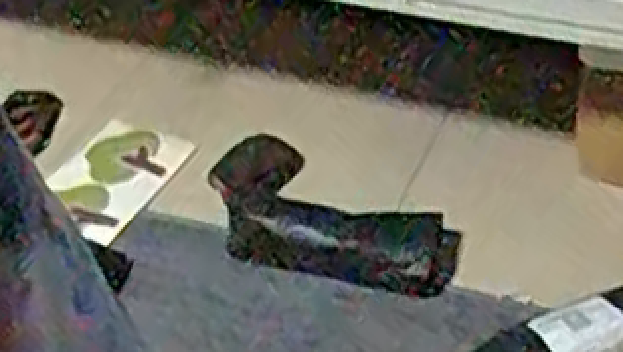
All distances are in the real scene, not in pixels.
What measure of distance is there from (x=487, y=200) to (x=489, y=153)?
7.0 centimetres

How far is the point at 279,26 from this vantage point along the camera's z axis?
1.49 meters

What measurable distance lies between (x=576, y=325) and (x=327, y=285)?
1.012 ft

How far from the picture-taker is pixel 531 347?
4.321ft

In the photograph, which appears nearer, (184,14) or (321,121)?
(184,14)

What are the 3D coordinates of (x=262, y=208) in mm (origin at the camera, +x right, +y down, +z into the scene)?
(-63, 42, 1460)

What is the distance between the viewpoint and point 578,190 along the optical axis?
5.064ft

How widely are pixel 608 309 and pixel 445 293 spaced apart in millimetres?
192

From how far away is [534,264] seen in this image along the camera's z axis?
1603 millimetres

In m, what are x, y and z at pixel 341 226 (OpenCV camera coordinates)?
(0.037, 0.063, 1.431)

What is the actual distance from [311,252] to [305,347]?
0.431ft

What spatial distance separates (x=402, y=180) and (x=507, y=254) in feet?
0.64

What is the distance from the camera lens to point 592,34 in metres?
1.34

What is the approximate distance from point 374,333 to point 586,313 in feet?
0.82

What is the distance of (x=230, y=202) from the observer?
1.48 metres

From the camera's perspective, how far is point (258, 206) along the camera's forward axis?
146.2 cm

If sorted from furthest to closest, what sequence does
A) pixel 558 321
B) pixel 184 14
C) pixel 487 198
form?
pixel 487 198 → pixel 184 14 → pixel 558 321

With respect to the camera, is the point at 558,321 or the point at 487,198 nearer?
the point at 558,321

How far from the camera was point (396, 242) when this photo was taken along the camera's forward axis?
4.657 feet

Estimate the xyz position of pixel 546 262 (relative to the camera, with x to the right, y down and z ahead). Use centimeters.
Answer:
(33.1, 12.1, 159.2)

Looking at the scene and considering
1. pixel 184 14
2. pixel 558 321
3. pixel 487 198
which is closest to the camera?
pixel 558 321

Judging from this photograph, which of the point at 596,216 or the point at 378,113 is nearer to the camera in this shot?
the point at 596,216

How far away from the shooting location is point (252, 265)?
1433 millimetres
